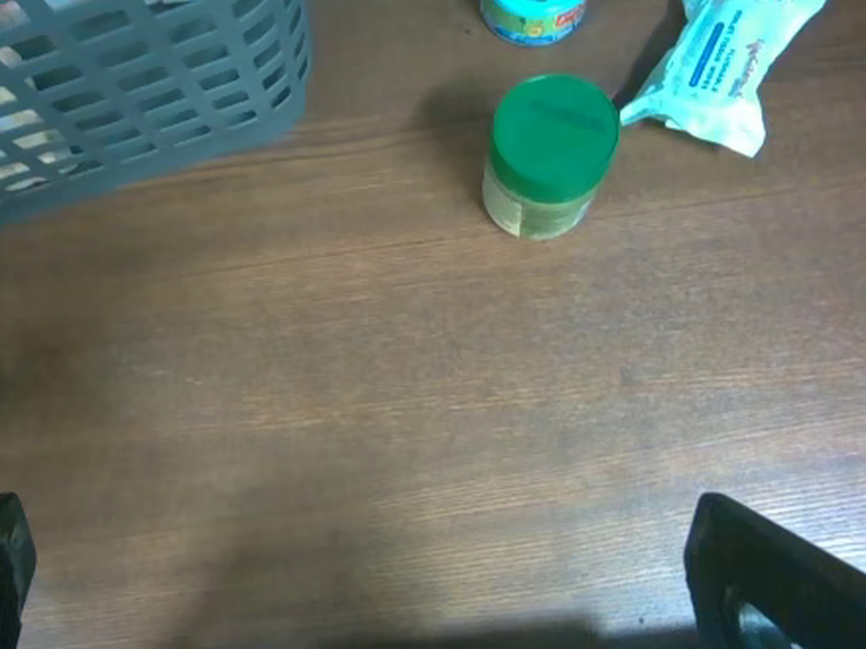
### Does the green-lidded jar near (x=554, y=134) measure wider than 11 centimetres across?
Nope

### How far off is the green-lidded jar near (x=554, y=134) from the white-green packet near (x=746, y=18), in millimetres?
Around 179 millimetres

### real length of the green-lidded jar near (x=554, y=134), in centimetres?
Around 10 centimetres

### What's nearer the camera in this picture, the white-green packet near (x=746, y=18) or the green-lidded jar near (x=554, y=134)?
The green-lidded jar

